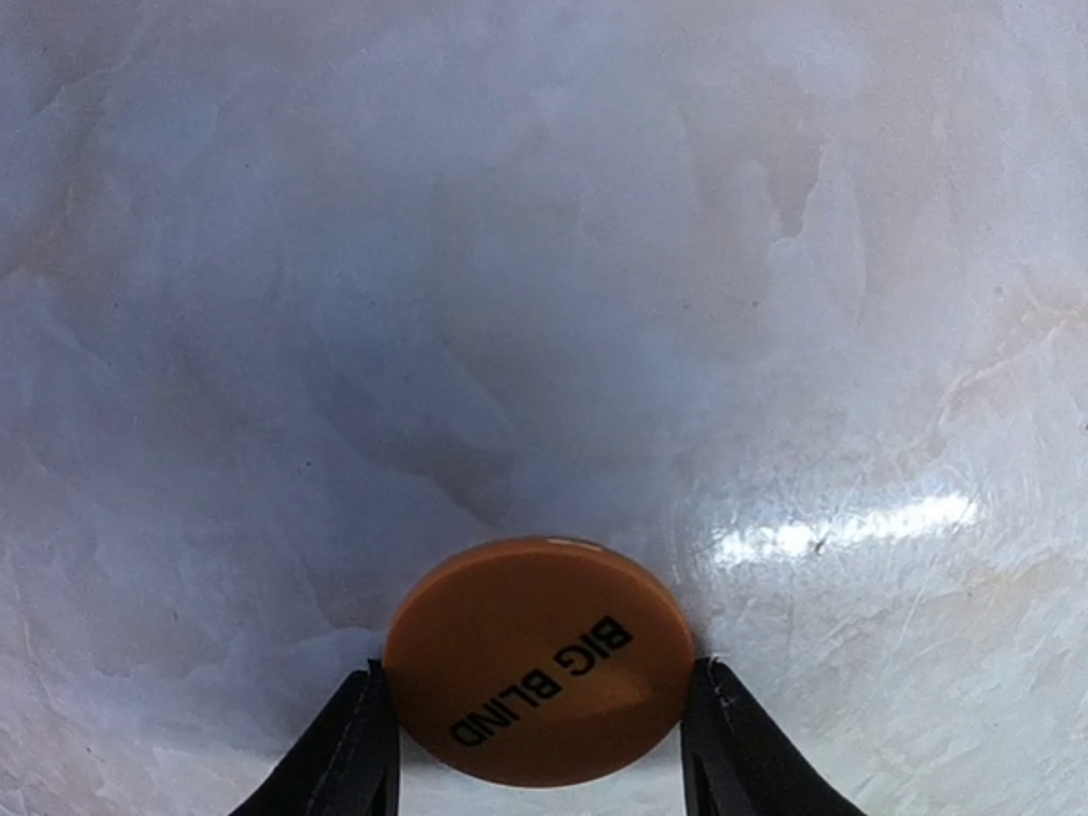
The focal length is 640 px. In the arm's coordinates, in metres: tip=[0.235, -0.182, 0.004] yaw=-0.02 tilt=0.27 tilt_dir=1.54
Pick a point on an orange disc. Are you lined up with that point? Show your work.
Orange disc: pixel (537, 662)
Spot straight below the gripper: (537, 699)
Error right in the image ~ 0.001 m
Error up in the image ~ 0.009 m
Image right, in the arm's axes = (cos(yaw), sin(yaw)) = (cos(-0.02), sin(-0.02)) = (1.000, -0.020)
Image up, in the arm's axes = (-sin(yaw), cos(yaw)) = (0.020, 1.000)
Move = error right * image right + error up * image up = 0.001 * (1.000, -0.020) + 0.009 * (0.020, 1.000) = (0.001, 0.009) m
Goal = tip + move = (0.235, -0.182) + (0.001, 0.009) = (0.236, -0.173) m
Distance to move = sqrt(0.001**2 + 0.009**2) = 0.009 m
Lined up (within 0.02 m)? 0.009 < 0.02, so yes
